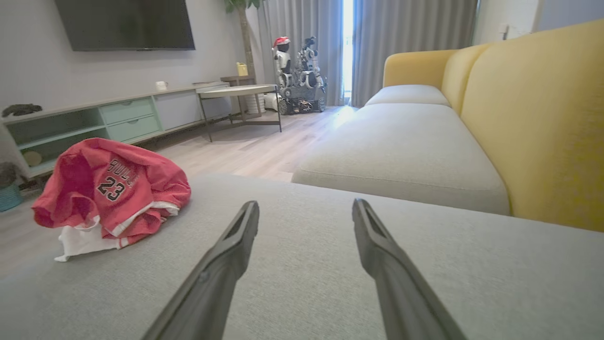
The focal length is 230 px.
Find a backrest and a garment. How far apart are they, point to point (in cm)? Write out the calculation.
Backrest: pixel (533, 100), depth ≈ 51.3 cm
Garment: pixel (116, 188), depth ≈ 36.9 cm
Offset across the image ≈ 86.3 cm
Depth offset = 51.3 - 36.9 = 14.4 cm
Total distance = √(offset across the image² + depth offset²) = √(86.3² + 14.4²) = 87.5 cm
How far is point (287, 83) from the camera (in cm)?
362.5
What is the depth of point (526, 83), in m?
0.56
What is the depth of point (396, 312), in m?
0.06
